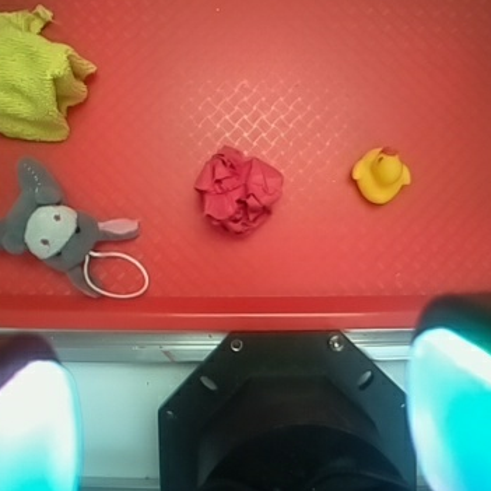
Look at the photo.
[request] Tracing a straight line with your finger from the rubber duck toward the crumpled red rag, do you move right or left?
[reply] left
[request] An arrow drawn on the photo from the crumpled red rag to the grey plush toy points which way horizontally, right or left?
[reply] left
[request] Between the rubber duck and the grey plush toy, which would min() with key set to pixel x return, the grey plush toy or the rubber duck?
[reply] the grey plush toy
